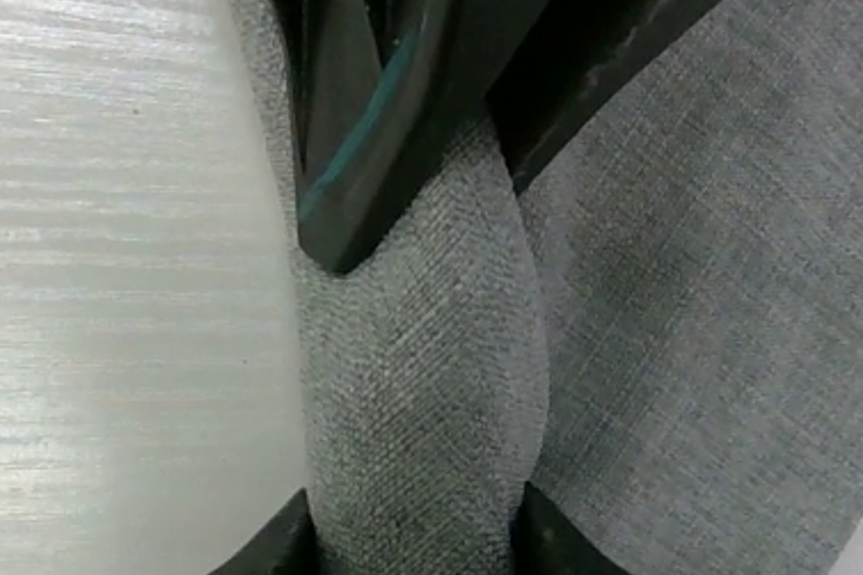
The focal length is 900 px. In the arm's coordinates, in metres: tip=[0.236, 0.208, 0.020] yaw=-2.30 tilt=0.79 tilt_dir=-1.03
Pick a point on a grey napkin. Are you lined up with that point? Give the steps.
Grey napkin: pixel (694, 337)
Where the gripper would land if it went straight down: (416, 521)
Offset right in the image ≈ 0.059 m
Offset up in the image ≈ 0.029 m
Image right, in the arm's axes = (cos(yaw), sin(yaw)) = (cos(-2.30), sin(-2.30)) = (-0.666, -0.746)
Image up, in the arm's axes = (-sin(yaw), cos(yaw)) = (0.746, -0.666)
Move = offset right × image right + offset up × image up = 0.059 × (-0.666, -0.746) + 0.029 × (0.746, -0.666) = (-0.018, -0.063) m
Target = tip + move = (0.236, 0.208) + (-0.018, -0.063) = (0.218, 0.145) m
Length of the move = √((-0.018)² + (-0.063)²) = 0.066 m
Lined up (within 0.02 m)? 0.066 ≥ 0.02, so no
